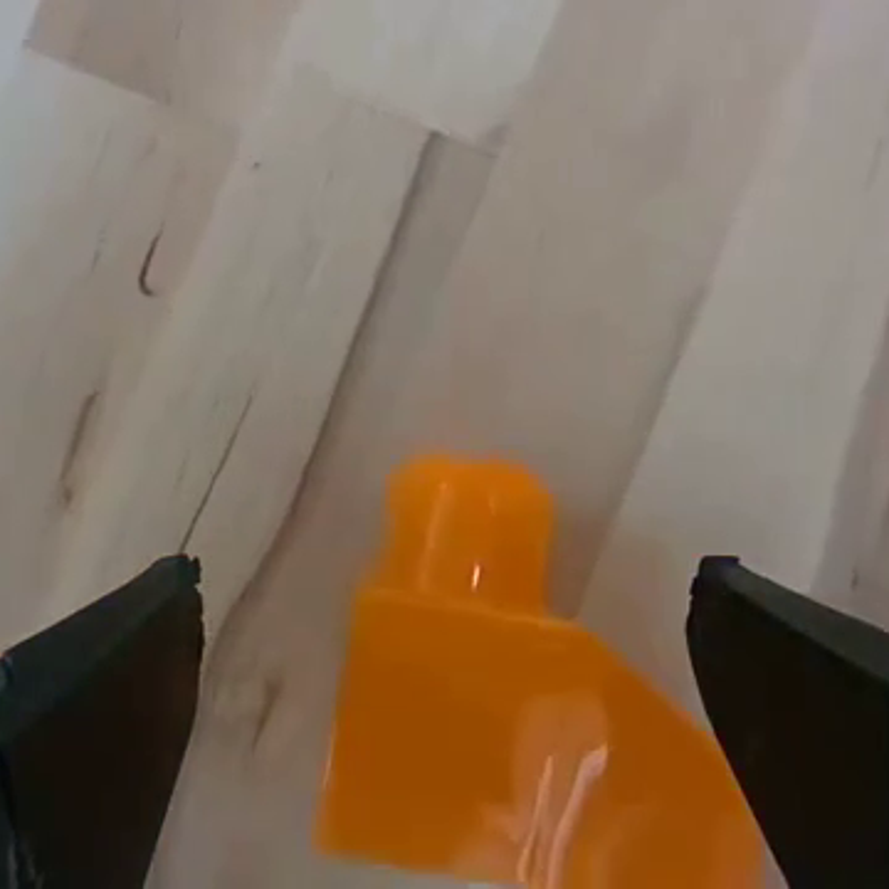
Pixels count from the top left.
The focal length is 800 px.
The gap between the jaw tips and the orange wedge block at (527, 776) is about 3 cm.
